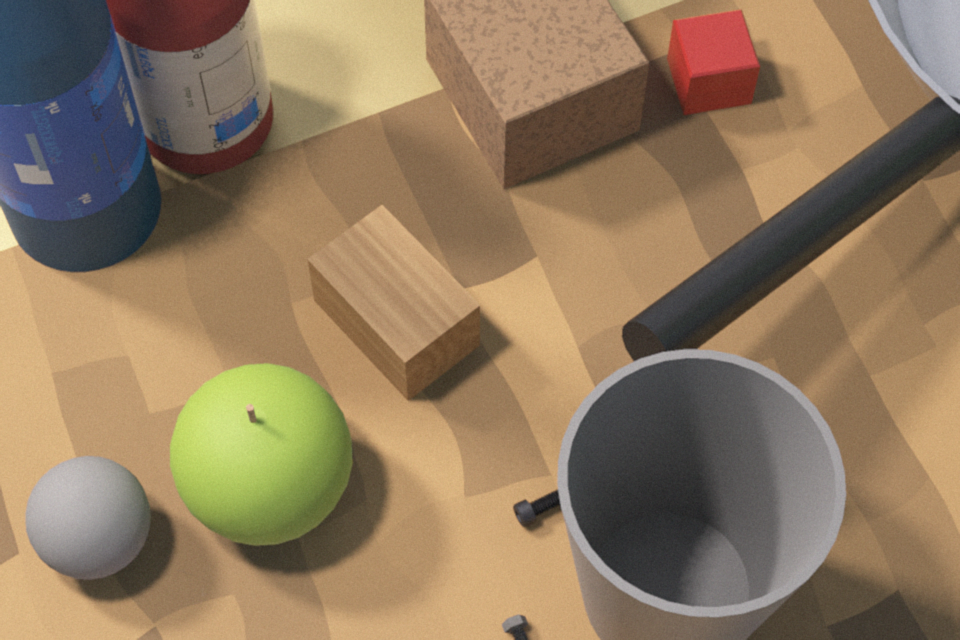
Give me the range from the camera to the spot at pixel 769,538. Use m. 0.632 metres.
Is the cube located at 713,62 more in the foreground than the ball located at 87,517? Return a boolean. False
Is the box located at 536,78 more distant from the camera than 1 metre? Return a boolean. False
